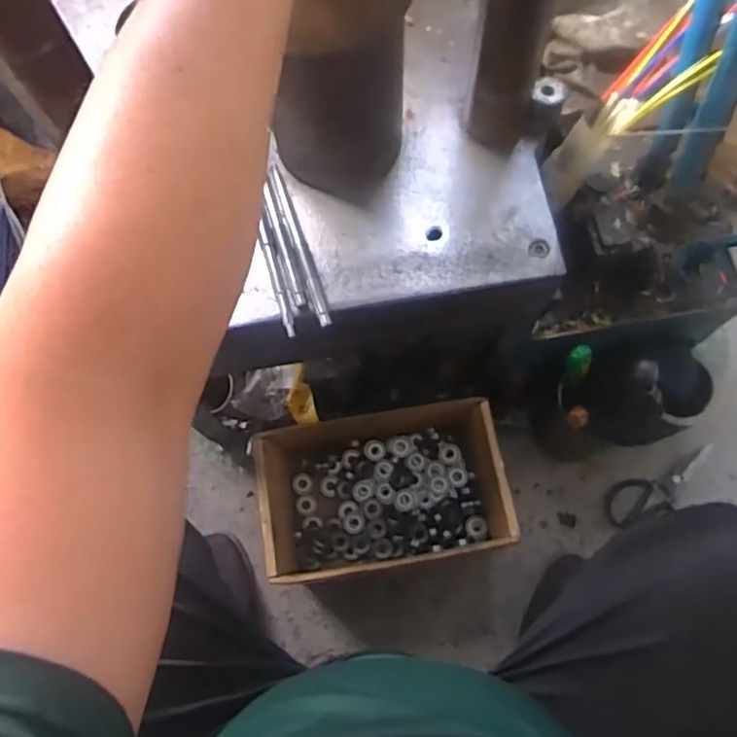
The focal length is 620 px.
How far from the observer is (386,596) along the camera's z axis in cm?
91.5

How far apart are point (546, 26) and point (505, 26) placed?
35 mm

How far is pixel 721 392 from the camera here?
0.99 m

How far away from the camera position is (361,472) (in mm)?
928

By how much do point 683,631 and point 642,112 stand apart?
483mm

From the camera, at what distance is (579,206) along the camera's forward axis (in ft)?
2.34

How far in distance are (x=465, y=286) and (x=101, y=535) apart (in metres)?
0.44

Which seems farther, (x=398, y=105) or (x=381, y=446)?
(x=381, y=446)

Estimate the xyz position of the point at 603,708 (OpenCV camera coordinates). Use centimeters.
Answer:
(20.2, 29.3, 53.4)

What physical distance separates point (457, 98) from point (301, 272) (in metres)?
0.26

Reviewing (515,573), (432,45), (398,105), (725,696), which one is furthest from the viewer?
(515,573)

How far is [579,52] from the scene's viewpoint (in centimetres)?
74.6

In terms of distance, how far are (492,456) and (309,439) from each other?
0.786 ft

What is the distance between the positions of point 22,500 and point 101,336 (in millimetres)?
63

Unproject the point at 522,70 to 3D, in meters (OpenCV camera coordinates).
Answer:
(0.142, -0.274, 0.571)

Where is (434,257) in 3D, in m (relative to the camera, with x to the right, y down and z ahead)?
(0.064, -0.109, 0.607)

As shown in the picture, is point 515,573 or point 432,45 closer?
point 432,45

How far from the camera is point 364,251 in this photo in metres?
0.61

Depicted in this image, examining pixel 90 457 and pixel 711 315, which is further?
pixel 711 315

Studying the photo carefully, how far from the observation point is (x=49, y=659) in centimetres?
20.9

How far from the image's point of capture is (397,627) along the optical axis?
90.5cm

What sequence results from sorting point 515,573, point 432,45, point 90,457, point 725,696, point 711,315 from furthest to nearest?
1. point 515,573
2. point 711,315
3. point 432,45
4. point 725,696
5. point 90,457

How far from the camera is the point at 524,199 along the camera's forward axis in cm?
62.9
